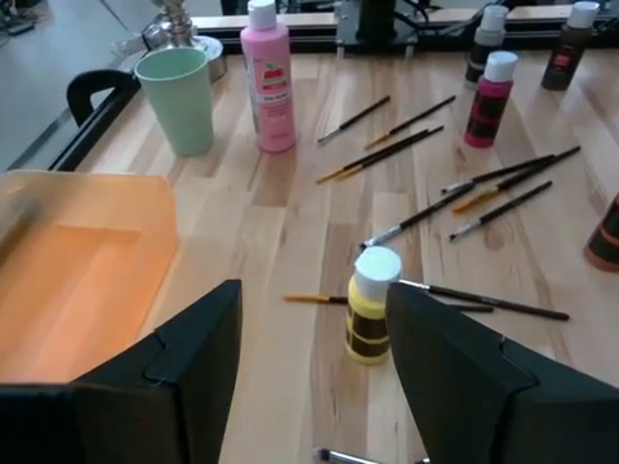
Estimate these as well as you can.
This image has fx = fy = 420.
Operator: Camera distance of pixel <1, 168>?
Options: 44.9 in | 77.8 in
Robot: 77.8 in
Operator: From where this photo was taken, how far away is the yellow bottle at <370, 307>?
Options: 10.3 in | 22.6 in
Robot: 10.3 in
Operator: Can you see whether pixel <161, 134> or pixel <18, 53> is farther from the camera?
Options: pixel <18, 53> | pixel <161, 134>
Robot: pixel <18, 53>
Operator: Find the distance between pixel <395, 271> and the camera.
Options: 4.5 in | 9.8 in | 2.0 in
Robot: 9.8 in
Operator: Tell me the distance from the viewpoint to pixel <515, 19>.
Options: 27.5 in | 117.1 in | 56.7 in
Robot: 27.5 in
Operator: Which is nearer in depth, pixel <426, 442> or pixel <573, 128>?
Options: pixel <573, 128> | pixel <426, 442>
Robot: pixel <426, 442>
